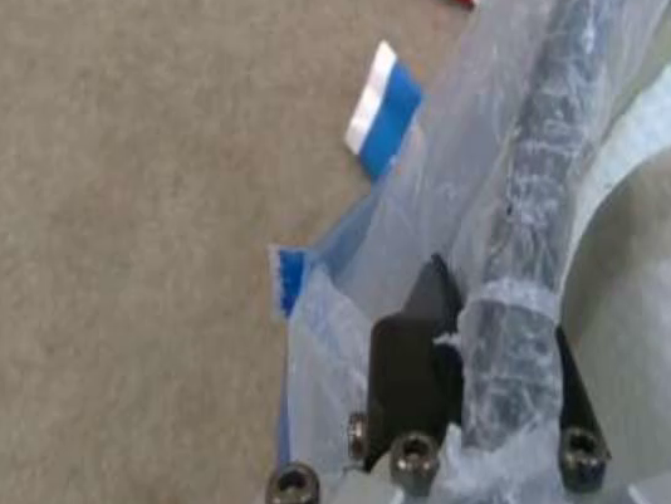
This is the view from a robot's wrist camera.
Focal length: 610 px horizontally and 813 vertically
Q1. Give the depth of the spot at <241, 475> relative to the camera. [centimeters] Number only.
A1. 37.3

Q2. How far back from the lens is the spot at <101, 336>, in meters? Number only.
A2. 0.389

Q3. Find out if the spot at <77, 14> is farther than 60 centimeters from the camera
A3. Nope

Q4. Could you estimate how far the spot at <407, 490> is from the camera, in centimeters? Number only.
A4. 9.8

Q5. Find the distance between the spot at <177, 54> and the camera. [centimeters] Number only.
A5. 47.2

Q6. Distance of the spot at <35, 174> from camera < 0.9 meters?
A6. Yep

